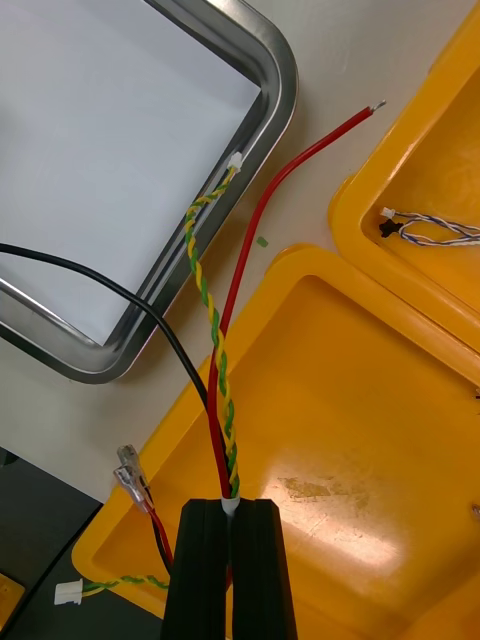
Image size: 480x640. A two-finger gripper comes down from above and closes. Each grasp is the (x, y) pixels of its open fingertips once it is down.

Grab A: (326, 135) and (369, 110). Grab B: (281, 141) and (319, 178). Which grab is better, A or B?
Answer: B

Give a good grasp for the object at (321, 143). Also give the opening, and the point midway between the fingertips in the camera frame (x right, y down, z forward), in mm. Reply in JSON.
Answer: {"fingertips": [[265, 158], [300, 190]], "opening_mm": 28, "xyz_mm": [31, -86, 235]}

